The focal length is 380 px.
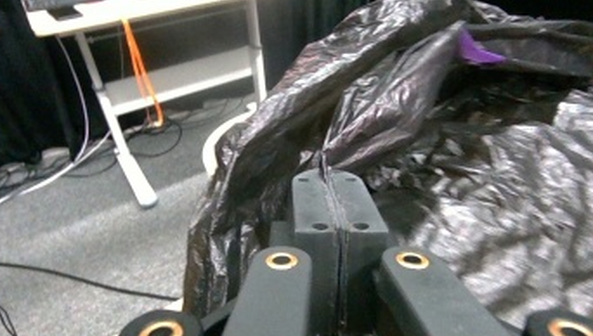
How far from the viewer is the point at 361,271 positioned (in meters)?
0.080

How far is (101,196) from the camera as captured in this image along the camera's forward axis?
157.4 cm

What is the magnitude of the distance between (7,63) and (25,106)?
196mm

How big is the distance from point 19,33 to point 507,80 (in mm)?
1864

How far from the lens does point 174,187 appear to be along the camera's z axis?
160.3cm

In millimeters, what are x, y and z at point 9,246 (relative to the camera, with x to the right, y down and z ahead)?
(-1071, 294, 1356)

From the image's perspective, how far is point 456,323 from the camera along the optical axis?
0.055 meters

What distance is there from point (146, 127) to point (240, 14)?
76.7cm

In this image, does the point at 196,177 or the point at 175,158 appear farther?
the point at 175,158

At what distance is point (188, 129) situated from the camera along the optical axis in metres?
1.993

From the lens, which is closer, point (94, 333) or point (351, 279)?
point (351, 279)

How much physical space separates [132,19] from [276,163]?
1.170 m

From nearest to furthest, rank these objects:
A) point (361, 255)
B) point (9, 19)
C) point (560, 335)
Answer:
point (560, 335) < point (361, 255) < point (9, 19)

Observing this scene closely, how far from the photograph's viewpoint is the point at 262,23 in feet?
6.650

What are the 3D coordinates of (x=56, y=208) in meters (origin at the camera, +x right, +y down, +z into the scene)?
(-0.994, 0.169, 1.516)

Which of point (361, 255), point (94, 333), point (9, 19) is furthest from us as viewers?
point (9, 19)

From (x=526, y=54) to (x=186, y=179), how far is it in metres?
1.586

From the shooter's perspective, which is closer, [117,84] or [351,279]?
[351,279]

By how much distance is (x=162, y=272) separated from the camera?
1.247 meters

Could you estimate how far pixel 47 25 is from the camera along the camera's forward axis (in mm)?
1041

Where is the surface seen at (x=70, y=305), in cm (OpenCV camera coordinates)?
(-71.7, 43.7, 115.1)

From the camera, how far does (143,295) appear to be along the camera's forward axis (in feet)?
3.855

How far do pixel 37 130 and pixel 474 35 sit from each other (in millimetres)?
2044
